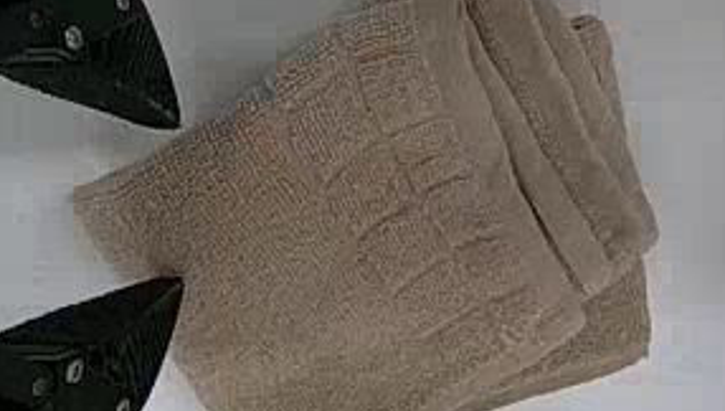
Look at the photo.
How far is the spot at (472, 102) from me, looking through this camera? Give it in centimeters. 20.1 centimeters
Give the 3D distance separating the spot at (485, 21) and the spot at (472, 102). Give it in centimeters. 3.0 centimeters
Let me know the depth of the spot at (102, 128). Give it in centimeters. 21.2 centimeters
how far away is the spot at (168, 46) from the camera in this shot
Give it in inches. 8.2 inches
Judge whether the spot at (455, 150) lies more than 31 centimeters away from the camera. no
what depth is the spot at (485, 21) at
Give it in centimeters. 20.0 centimeters
